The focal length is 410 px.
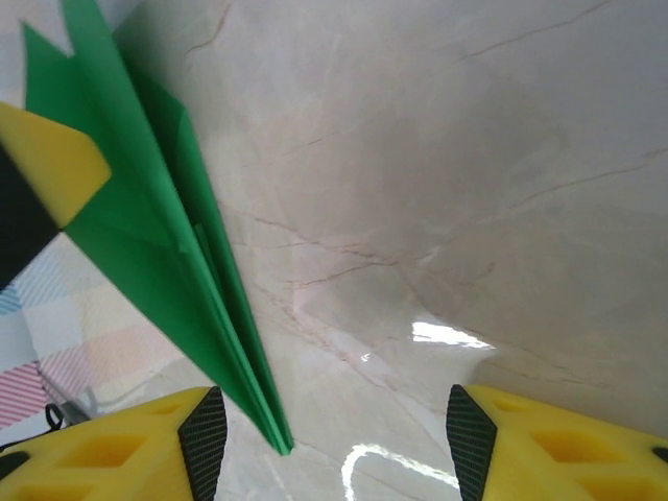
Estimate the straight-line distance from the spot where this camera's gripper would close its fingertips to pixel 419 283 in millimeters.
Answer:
34

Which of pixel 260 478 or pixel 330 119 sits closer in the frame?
pixel 330 119

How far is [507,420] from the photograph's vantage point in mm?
71

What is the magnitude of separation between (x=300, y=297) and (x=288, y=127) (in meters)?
0.051

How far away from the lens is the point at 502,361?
0.086 m

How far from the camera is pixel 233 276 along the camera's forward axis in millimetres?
151

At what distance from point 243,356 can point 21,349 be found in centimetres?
69.9

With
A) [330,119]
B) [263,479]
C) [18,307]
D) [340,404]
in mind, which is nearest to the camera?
[330,119]

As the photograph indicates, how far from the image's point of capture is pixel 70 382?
472 millimetres

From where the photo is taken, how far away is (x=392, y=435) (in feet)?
0.378

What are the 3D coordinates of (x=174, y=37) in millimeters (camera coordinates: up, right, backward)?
(75, -54, -142)

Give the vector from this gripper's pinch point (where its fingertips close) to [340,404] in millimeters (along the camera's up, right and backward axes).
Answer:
(-13, 2, -36)

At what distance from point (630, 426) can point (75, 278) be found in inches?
14.39

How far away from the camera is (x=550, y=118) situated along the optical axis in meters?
0.069

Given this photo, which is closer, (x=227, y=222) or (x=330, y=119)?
(x=330, y=119)

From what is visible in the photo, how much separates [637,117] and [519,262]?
3.0 centimetres

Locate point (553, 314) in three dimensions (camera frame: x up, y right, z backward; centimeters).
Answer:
(-1.2, 4.2, -7.6)

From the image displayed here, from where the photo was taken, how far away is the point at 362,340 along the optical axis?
11.4 cm

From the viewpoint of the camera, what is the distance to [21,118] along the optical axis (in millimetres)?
106

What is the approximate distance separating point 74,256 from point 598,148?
13.67 inches

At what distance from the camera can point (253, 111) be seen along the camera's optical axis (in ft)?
0.401

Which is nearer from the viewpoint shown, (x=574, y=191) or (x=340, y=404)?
(x=574, y=191)

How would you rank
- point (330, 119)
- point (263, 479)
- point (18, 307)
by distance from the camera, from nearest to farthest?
point (330, 119), point (263, 479), point (18, 307)

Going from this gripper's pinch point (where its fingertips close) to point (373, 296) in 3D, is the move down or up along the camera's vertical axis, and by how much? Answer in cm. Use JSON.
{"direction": "up", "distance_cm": 2.3}

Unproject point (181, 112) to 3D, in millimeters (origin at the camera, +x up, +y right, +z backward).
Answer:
(51, -54, -148)

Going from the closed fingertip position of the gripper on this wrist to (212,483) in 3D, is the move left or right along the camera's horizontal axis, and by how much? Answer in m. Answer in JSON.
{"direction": "left", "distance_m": 0.026}

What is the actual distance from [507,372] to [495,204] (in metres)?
0.036
